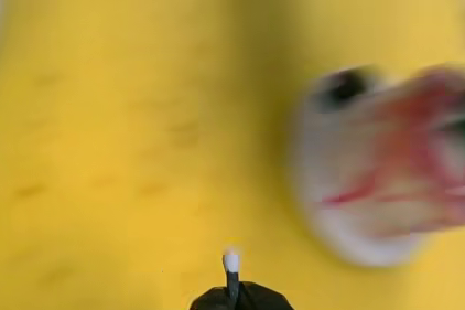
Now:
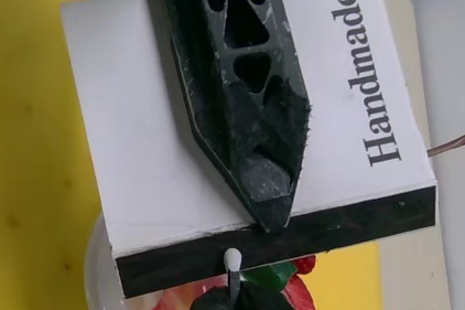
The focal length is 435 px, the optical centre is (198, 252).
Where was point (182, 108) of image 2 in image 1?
out of view
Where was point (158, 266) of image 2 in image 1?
moved
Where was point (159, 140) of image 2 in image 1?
out of view
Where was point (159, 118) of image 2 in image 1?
out of view
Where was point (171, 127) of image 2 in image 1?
out of view
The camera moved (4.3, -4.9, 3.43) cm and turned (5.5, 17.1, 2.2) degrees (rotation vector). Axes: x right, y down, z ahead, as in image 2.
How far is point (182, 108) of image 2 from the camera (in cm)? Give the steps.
Same point in image 1: out of view, so can't triangulate
Estimated depth ≈ 10.7 cm
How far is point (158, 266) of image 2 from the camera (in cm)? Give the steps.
Same point in image 1: it moved, so can't triangulate
Estimated depth ≈ 10.9 cm
